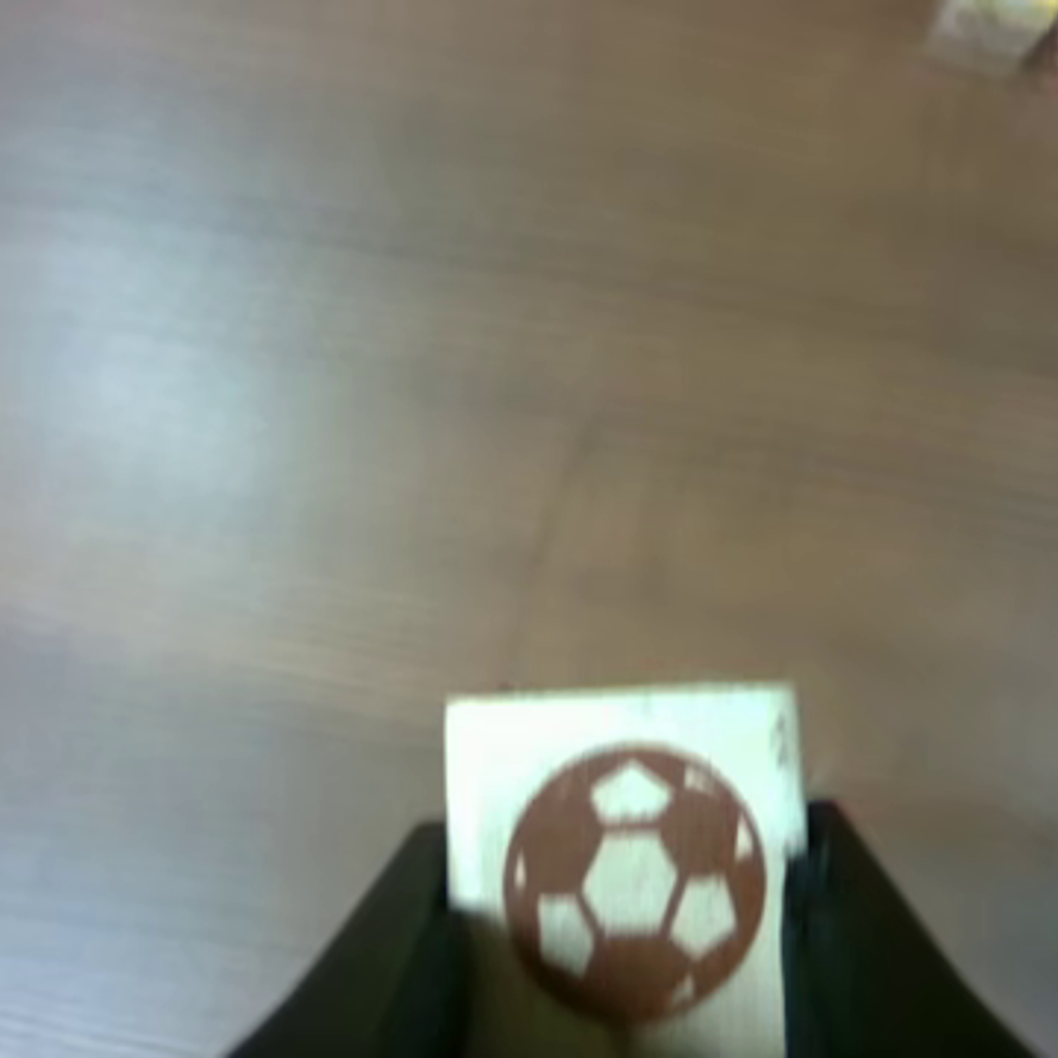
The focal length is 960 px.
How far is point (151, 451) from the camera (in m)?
0.303
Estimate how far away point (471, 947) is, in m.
0.081
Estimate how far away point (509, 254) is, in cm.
30.5
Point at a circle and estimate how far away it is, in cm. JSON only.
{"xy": [636, 868], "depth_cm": 8.1}
